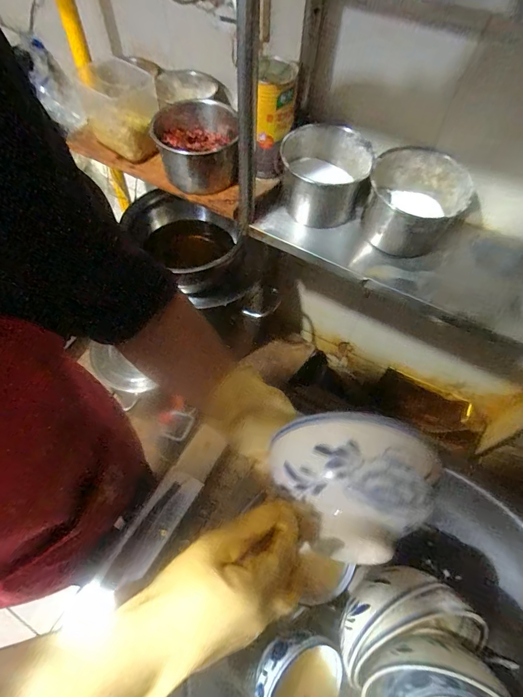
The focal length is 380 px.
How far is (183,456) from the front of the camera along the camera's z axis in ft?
2.423

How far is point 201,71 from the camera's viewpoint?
825mm

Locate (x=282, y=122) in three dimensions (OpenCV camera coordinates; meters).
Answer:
(0.039, -0.425, 0.716)

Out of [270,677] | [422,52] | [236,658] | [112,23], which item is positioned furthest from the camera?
[112,23]

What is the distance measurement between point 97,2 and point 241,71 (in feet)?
1.562

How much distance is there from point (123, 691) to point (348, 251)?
0.694 meters

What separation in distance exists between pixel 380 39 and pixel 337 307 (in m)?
0.662

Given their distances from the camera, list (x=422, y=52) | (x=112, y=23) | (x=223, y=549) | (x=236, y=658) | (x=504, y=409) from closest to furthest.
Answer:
(x=223, y=549)
(x=236, y=658)
(x=422, y=52)
(x=112, y=23)
(x=504, y=409)

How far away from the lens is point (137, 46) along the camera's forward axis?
0.849 m

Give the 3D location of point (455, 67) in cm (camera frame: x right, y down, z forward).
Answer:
(32.1, -46.4, 63.0)

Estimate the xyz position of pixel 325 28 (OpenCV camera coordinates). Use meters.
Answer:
(0.114, -0.567, 0.676)

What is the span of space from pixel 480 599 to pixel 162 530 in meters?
0.501

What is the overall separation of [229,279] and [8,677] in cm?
82.1

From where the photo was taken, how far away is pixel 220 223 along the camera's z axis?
3.244 ft

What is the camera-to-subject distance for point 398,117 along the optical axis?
748mm

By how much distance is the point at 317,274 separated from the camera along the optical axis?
111.8 cm

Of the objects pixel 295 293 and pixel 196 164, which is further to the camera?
pixel 295 293

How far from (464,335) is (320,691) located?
0.840 m

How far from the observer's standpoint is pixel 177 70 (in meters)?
0.851

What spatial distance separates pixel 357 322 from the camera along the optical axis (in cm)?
119.4

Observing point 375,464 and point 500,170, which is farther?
point 500,170

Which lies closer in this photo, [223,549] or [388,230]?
[223,549]

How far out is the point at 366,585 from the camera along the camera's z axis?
505mm
